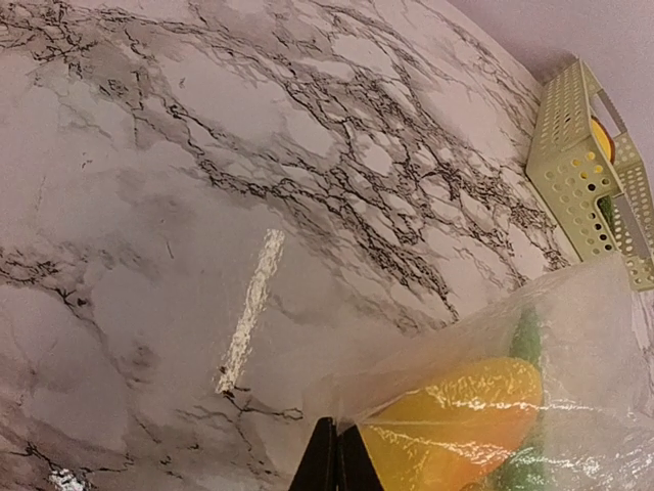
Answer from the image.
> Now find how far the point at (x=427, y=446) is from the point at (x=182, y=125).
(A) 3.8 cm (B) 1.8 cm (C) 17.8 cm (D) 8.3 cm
(C)
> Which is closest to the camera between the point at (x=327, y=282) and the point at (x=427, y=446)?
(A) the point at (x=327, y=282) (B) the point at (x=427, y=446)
(B)
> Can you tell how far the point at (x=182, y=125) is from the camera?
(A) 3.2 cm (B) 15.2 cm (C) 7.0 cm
(B)
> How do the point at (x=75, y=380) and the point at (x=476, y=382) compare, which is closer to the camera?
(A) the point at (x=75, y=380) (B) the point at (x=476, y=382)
(A)
